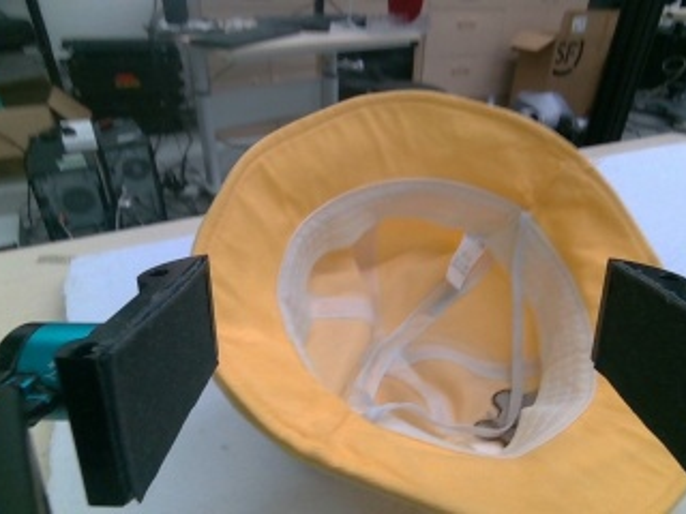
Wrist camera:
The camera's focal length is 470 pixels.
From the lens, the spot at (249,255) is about 7.3 in away.
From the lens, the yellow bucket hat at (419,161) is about 9.7 in away.
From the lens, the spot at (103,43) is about 89.3 in away.
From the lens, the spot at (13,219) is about 56.6 in away.
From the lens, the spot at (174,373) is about 3.2 in away.
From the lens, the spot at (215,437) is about 9.1 in away.
